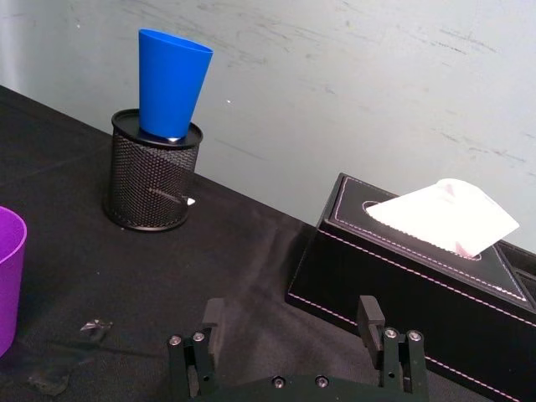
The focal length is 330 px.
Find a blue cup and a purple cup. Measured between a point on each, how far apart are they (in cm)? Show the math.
Blue cup: at (173, 62), depth ≈ 26.2 cm
Purple cup: at (13, 260), depth ≈ 15.6 cm
Gap in the image plane ≈ 14.7 cm
Depth gap = 26.2 − 15.6 = 10.6 cm
Distance = √(gap in the image plane² + depth gap²) = √(14.7² + 10.6²) = 18.1 cm
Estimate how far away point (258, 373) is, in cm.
23.6
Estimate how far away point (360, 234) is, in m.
0.262
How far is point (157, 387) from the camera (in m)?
0.206
